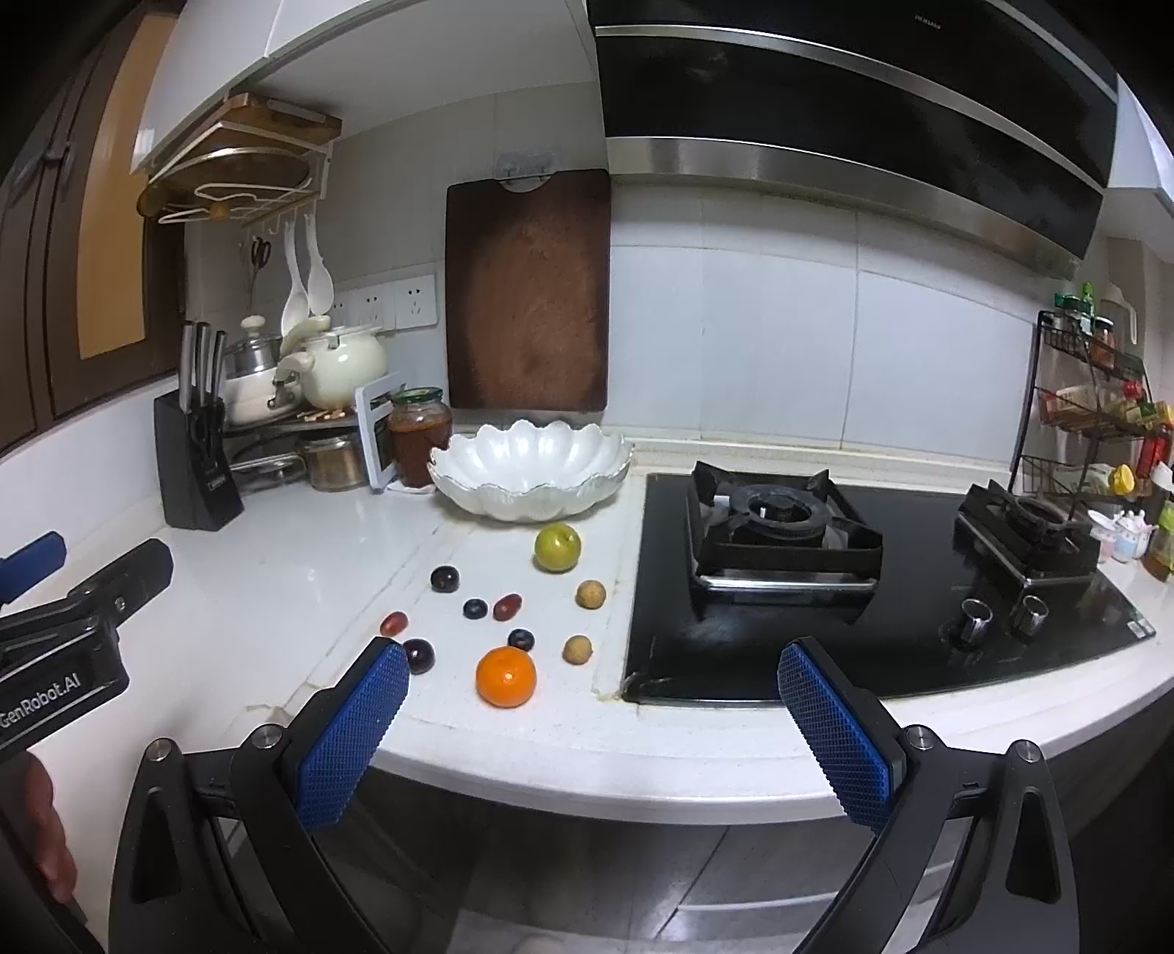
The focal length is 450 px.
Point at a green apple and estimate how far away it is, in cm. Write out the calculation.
Location: (557, 547)
Edge pixels: (555, 574), (559, 522)
Size in pixels = sqrt((559 - 555)^2 + (574 - 522)^2) = 52 px
True size: about 5.3 cm
Distance = focal length * true size / size in pixels = 450 * 5.3 / 52 = 45.9 cm
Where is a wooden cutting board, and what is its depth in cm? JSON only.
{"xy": [529, 293], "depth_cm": 64.3}
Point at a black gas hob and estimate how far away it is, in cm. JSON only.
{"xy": [843, 579], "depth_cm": 41.1}
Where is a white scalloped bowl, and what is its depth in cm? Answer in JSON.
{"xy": [529, 470], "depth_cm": 70.9}
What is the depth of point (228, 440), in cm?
69.9
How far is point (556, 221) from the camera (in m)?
0.59
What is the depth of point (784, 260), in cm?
58.6
